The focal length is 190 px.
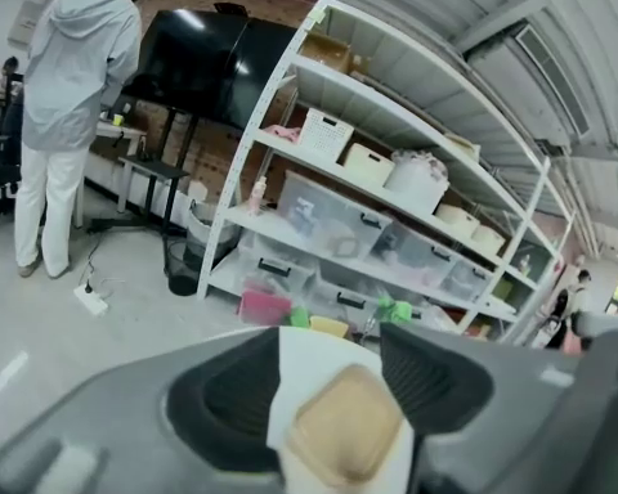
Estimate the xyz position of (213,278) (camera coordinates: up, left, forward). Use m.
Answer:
(-0.192, 0.572, 1.109)

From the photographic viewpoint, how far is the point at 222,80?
86.8cm

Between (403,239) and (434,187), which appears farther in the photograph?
(403,239)

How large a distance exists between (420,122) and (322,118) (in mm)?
511

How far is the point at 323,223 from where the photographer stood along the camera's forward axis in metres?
0.90

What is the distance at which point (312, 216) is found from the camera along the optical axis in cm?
96.8

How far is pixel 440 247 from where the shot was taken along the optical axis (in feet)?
3.29

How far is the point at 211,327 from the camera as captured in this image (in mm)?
1000

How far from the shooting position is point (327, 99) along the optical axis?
1029 mm

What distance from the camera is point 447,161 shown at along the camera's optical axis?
1.02 metres

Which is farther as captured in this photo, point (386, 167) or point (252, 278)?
point (252, 278)

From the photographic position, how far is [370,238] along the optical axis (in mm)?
1031

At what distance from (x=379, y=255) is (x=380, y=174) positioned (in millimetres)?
630

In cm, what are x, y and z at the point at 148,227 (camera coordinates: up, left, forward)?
(14.0, 128.3, 132.9)

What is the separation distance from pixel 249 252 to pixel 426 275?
1080mm

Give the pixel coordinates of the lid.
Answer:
(343,426)

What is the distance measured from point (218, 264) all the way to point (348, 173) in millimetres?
1006

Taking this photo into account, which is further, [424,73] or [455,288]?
[455,288]
